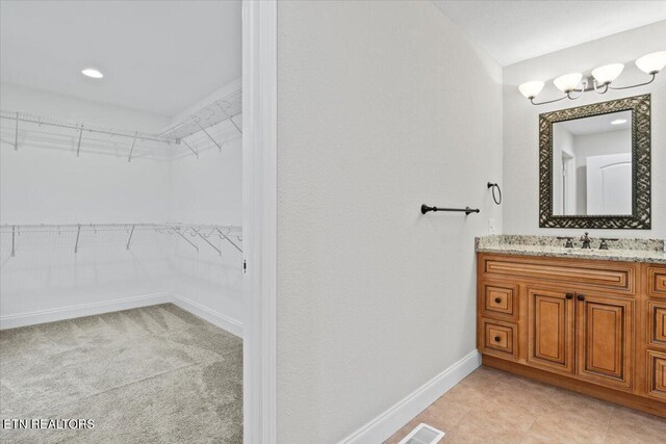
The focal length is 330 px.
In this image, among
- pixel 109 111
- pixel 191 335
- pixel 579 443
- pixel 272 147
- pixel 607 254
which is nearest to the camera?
pixel 272 147

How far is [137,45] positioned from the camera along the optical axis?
250cm

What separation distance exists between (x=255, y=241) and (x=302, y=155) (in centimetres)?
39

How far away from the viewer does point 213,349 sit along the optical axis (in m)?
2.74

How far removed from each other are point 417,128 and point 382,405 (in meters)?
1.48

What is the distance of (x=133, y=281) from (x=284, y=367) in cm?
359

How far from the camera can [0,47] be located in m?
2.54

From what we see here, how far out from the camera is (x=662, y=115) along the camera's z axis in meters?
2.16

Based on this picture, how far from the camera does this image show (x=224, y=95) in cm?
329

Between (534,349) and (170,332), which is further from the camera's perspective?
(170,332)

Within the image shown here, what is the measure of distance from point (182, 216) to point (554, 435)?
13.0 ft

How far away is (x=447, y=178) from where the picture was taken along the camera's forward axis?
2.12 metres

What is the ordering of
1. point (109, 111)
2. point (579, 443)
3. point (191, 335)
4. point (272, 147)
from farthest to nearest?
point (109, 111) > point (191, 335) > point (579, 443) > point (272, 147)

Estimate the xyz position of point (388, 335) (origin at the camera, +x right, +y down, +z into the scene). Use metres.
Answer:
(0.28, 0.58, 1.68)

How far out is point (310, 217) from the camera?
132 cm

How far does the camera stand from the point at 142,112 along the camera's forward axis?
4.05 m

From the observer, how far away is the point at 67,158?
11.7 ft

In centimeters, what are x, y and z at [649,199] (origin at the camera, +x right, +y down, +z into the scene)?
(211, -15, 220)

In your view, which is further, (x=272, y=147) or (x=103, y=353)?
(x=103, y=353)

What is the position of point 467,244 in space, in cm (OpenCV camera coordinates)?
(96, 16, 236)

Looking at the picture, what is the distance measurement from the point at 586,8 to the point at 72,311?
17.1ft

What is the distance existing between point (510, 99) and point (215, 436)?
3.19 m
